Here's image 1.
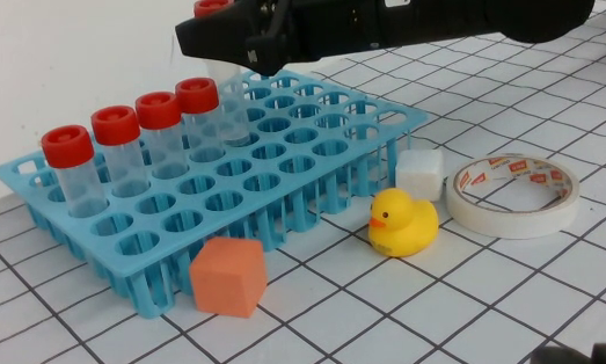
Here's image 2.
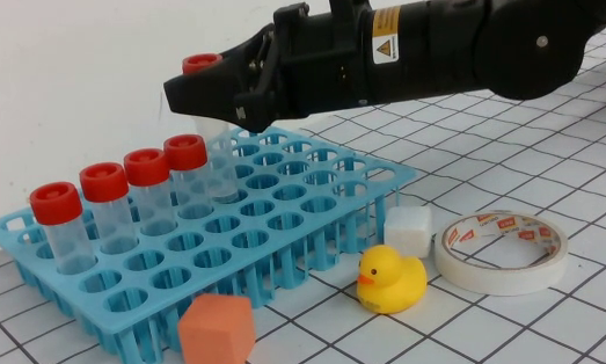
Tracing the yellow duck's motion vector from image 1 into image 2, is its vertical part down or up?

down

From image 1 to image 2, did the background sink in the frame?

yes

